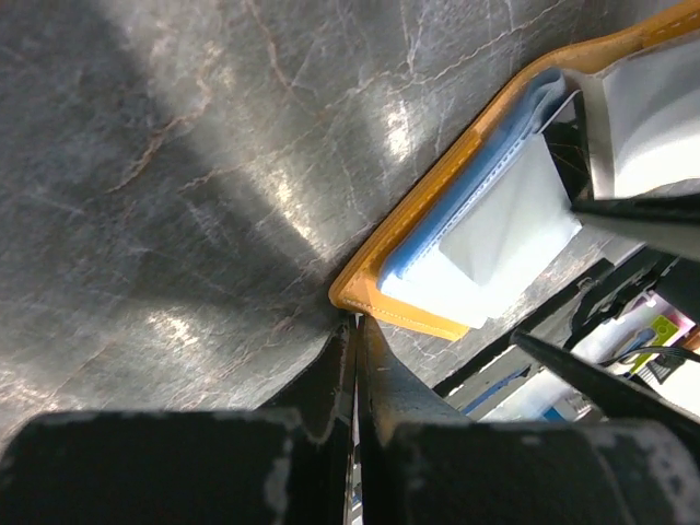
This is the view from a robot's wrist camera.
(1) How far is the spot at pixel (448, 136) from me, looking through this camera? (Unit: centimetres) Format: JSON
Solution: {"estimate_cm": 11.6}
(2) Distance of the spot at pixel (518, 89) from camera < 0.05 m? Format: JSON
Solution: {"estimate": false}
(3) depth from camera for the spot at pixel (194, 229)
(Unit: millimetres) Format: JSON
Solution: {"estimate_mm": 91}
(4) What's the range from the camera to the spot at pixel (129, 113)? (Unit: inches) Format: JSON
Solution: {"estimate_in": 2.7}
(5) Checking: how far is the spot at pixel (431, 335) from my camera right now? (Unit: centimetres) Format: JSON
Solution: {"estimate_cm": 20.1}
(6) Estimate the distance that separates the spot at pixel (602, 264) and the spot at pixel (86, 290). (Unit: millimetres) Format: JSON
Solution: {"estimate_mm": 302}
